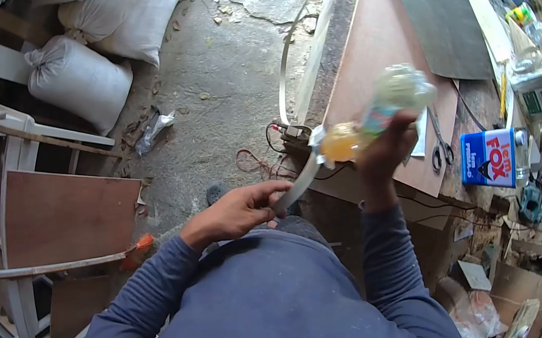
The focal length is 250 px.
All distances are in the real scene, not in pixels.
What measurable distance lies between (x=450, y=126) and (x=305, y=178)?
597mm

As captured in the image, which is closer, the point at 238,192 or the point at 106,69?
the point at 238,192

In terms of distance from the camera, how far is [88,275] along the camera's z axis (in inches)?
57.83

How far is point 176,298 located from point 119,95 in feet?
4.285

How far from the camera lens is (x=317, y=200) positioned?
1460mm

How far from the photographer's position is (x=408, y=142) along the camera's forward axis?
268 millimetres

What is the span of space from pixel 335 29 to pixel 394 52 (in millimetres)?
185

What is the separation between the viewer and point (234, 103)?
4.603 ft

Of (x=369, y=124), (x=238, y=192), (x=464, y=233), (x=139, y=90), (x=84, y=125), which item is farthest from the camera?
(x=464, y=233)

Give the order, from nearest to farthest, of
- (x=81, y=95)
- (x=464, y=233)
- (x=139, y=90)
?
1. (x=81, y=95)
2. (x=139, y=90)
3. (x=464, y=233)

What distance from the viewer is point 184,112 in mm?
1391

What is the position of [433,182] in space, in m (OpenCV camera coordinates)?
(0.491, 0.047, 0.651)

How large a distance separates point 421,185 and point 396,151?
0.489 metres

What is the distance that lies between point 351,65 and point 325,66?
0.072 metres

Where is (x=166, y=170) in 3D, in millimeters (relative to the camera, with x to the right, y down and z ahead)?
(-610, 14, 1402)

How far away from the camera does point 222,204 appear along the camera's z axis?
365 millimetres

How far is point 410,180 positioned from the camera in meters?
0.638

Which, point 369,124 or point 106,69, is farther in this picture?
point 106,69

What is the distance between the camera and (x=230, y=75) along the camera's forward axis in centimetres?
138.8

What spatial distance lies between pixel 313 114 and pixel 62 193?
43.47 inches

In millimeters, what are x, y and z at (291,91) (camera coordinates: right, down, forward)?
(120, -440, 1397)

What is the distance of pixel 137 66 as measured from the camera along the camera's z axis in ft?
4.415

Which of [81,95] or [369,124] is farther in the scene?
[81,95]
